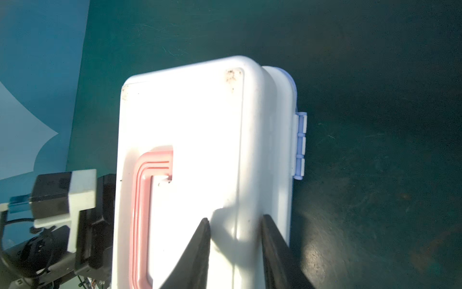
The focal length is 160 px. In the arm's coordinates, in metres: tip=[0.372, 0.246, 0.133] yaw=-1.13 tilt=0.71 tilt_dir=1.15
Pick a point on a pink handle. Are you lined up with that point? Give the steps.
Pink handle: at (154, 164)
Spot straight below the gripper: (229, 229)
Gap right in the image ≈ -0.065 m
Gap up in the image ≈ 0.033 m
Image right, in the arm's axes = (cos(yaw), sin(yaw)) = (cos(-1.13), sin(-1.13)) = (0.427, -0.904)
Image up, in the arm's axes = (-sin(yaw), cos(yaw)) = (0.904, 0.427)
Move = gap right × image right + gap up × image up = -0.065 × (0.427, -0.904) + 0.033 × (0.904, 0.427) = (0.002, 0.073) m
Target = tip + move = (0.372, 0.246) + (0.002, 0.073) = (0.374, 0.319) m
Length of the move = √(0.002² + 0.073²) = 0.073 m
Lined up (within 0.02 m)? 0.073 ≥ 0.02, so no
